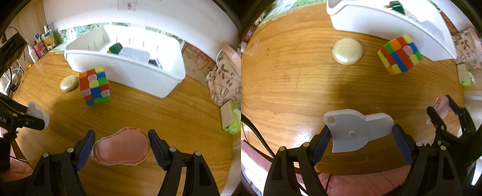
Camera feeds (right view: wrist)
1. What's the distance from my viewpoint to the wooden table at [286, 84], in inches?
4.5 in.
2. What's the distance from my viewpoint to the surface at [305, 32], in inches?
4.6 in.
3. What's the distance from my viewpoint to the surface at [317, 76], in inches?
5.1 in.
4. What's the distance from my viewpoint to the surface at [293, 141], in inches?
4.7 in.
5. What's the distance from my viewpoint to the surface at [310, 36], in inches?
4.7 in.
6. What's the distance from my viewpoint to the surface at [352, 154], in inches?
5.7 in.
